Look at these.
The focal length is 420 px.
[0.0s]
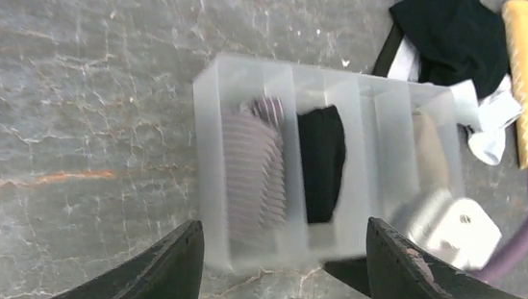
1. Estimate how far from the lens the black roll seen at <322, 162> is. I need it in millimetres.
~370 millimeters
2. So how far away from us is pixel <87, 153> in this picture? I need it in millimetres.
~330 millimeters
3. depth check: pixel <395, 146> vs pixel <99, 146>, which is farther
pixel <395, 146>
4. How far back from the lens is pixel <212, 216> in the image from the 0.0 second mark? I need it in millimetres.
~361 millimeters
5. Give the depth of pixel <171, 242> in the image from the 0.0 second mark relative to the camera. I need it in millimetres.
~120 millimeters
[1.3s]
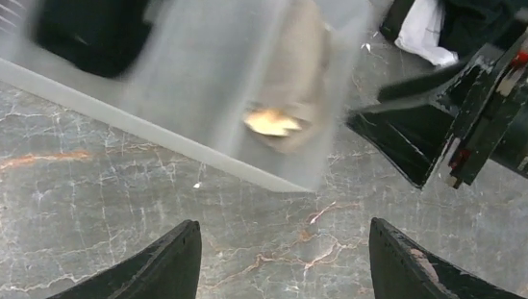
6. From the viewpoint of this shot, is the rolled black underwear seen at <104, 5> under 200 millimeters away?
no
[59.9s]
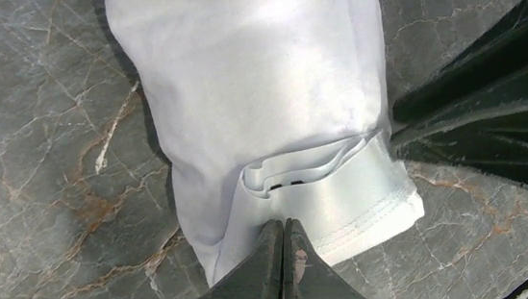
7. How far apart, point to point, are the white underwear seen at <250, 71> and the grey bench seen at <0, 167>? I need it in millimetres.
~82 millimeters
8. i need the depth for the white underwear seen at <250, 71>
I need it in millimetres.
~138 millimeters
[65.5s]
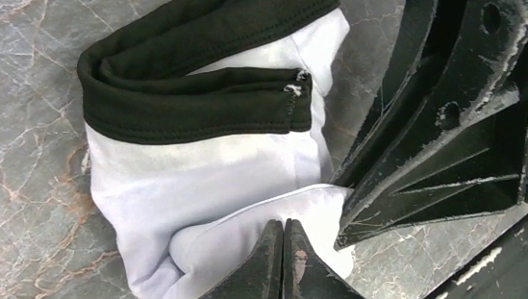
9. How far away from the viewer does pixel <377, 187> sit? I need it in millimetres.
~156 millimeters
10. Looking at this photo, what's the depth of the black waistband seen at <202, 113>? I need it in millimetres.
~158 millimeters
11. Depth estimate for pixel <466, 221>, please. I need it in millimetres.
~253 millimeters
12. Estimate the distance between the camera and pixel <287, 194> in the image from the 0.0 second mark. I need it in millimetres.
~364 millimeters
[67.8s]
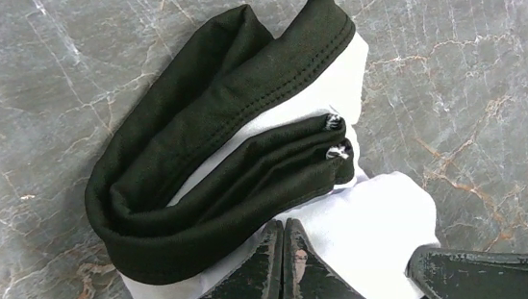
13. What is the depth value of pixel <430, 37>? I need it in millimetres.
~216 millimeters
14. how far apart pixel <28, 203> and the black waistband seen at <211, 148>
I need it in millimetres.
~57 millimeters
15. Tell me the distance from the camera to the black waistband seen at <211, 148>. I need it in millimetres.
~139 millimeters
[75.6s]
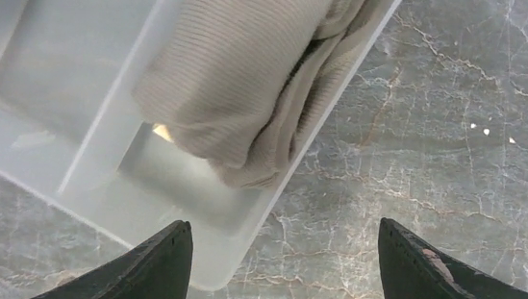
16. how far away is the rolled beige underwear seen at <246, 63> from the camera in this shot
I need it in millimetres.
~149 millimeters
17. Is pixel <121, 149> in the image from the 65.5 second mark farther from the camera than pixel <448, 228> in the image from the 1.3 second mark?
no
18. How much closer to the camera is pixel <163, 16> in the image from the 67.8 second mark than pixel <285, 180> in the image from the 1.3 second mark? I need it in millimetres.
215 millimeters
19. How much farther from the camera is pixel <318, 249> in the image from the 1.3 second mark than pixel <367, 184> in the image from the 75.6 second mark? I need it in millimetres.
165 millimeters
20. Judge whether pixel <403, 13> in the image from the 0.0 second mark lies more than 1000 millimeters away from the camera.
no
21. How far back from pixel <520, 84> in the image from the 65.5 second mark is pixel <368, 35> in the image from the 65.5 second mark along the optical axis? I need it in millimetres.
~107 millimeters
